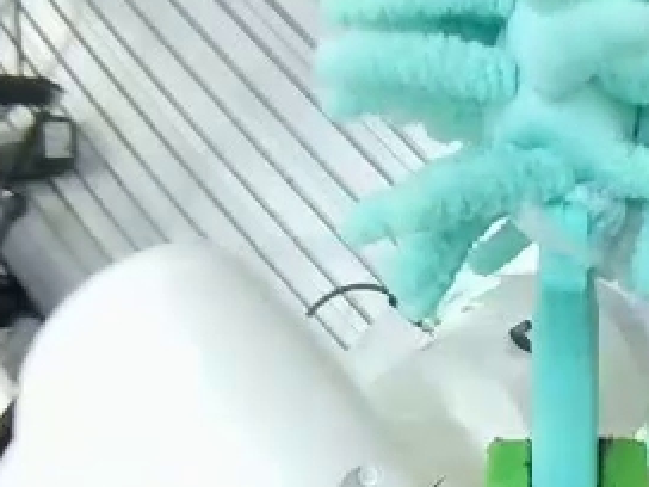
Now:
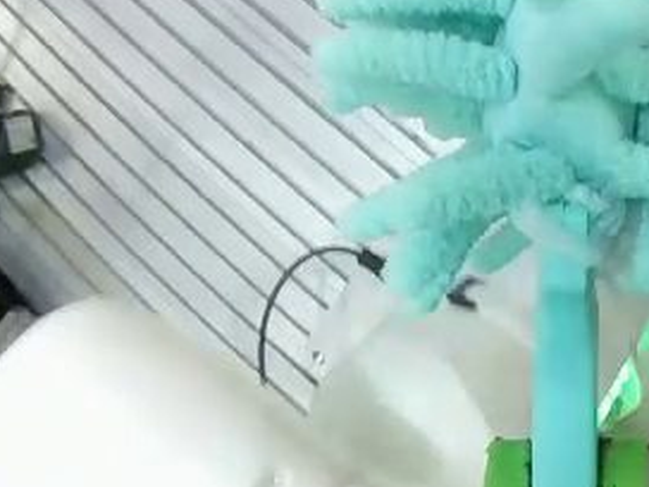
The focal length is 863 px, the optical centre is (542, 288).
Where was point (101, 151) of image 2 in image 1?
[137, 168]
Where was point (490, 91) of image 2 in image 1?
moved
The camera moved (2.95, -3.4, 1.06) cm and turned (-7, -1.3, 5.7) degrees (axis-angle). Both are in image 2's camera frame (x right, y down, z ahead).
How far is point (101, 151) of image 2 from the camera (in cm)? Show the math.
Match in image 1: (137, 168)
Lens distortion: too large to triangulate
Depth ≈ 66.3 cm
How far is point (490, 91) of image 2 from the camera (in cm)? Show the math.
Match in image 1: it moved, so can't triangulate
Depth ≈ 10.6 cm
